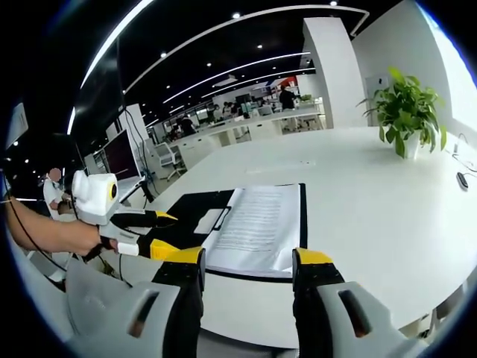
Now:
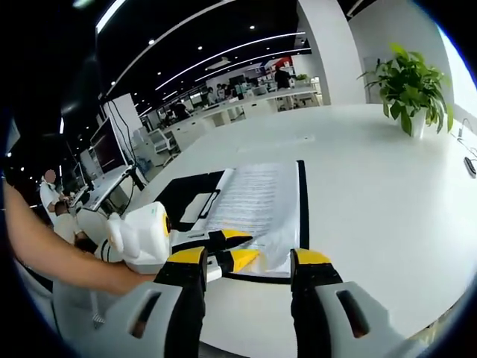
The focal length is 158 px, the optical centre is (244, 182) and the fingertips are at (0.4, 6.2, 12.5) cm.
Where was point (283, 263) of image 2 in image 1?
[287, 267]
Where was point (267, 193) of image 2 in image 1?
[273, 210]
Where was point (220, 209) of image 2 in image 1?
[232, 222]
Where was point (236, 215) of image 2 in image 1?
[246, 226]
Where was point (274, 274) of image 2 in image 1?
[278, 274]
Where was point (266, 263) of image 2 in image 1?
[271, 266]
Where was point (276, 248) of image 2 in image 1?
[280, 254]
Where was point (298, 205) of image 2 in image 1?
[299, 221]
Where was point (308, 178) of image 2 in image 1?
[308, 198]
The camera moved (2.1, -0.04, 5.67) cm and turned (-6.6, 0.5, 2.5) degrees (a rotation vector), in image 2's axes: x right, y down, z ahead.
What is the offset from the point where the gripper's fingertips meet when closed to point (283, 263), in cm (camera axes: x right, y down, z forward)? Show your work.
Match in image 1: (287, 267)
Lens distortion: too large to triangulate
Depth by eye: about 19.0 cm
Right of the camera: about 5.3 cm
Down from the camera: about 11.0 cm
From the fingertips = (right, down, depth) - fingertips = (5.3, 11.0, 19.0) - (0.4, 6.2, 12.5) = (4.9, 4.8, 6.5) cm
Between the fingers? no
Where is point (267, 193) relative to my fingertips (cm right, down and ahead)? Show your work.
Match in image 1: (273, 210)
Lens distortion: small
Corrected for the turn = (273, 210) rotated by (6.6, -0.5, -2.5) degrees = (272, 190)
Shift in x = 272 - 267 = 5 px, too small to triangulate
Depth by eye: about 32.8 cm
Right of the camera = (x - centre x) * depth / focal length = (267 - 244) * 32.8 / 158 = 4.8 cm
Down from the camera = (y - centre y) * depth / focal length = (193 - 182) * 32.8 / 158 = 2.3 cm
From the fingertips = (right, down, depth) - fingertips = (4.8, 2.3, 32.8) - (0.4, 6.2, 12.5) = (4.4, -3.9, 20.3) cm
Between the fingers? no
